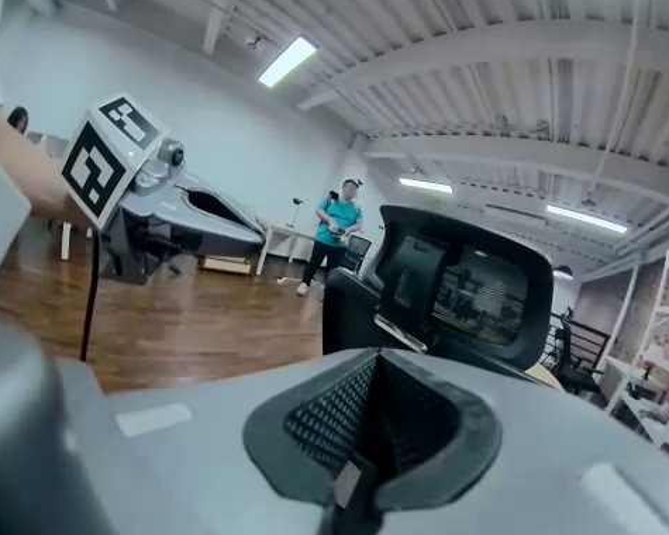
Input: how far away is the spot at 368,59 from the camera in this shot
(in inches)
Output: 70.0 inches
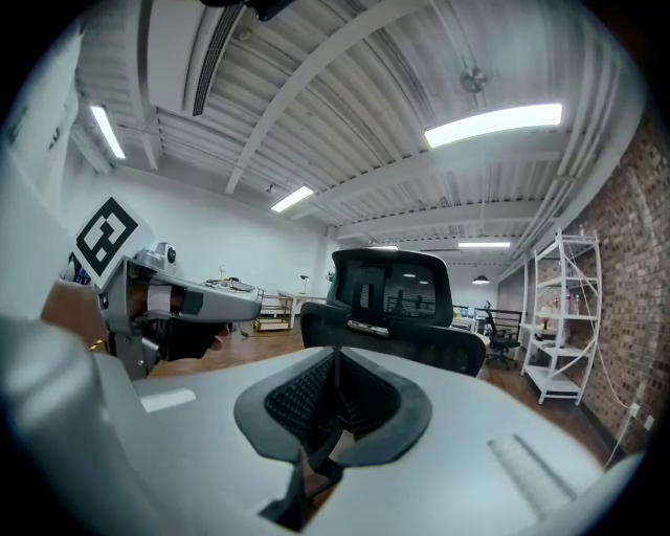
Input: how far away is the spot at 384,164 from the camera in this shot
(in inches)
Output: 85.5 inches
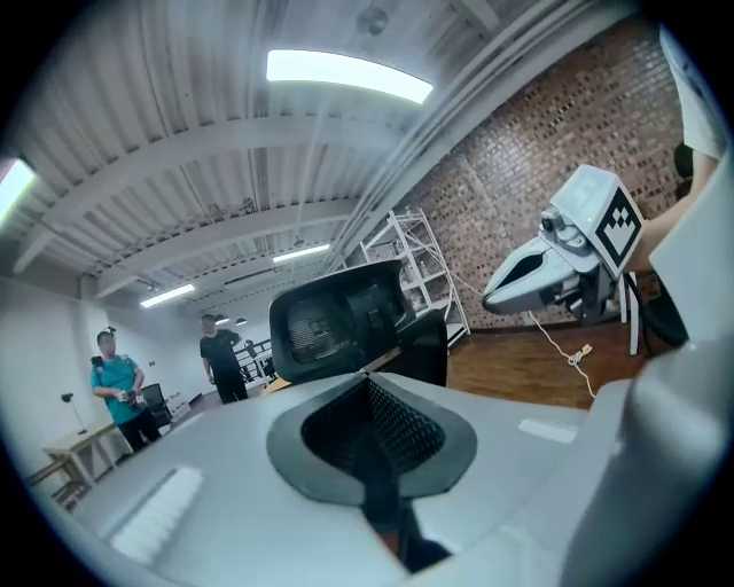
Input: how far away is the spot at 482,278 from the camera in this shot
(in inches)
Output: 80.0 inches
